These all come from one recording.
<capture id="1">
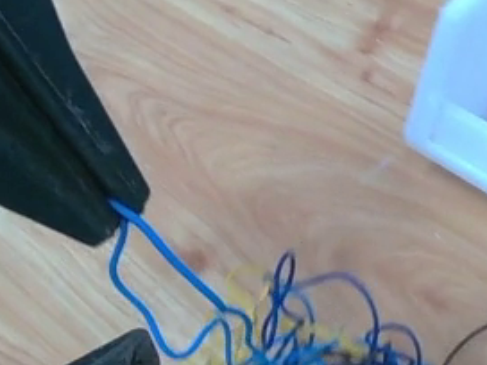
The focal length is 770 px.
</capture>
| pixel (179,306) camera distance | 40 cm |
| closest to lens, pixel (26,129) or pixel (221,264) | pixel (26,129) |
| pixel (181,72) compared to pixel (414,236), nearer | pixel (414,236) |
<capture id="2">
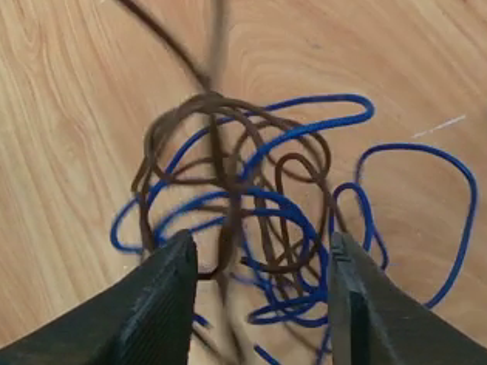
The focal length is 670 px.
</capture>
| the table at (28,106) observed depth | 29 cm |
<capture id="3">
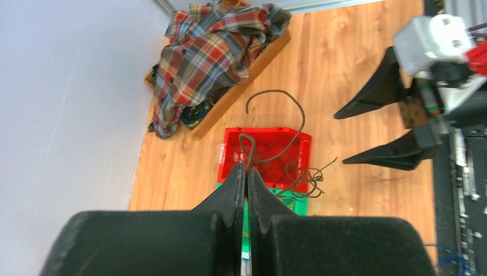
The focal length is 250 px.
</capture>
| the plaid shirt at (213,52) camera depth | 52 cm |
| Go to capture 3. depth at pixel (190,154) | 65 cm |
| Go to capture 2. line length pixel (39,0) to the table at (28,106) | 6 cm |
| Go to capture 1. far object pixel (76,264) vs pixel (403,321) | pixel (76,264) |
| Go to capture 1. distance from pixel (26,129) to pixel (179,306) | 27 cm |
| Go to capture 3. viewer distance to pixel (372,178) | 49 cm |
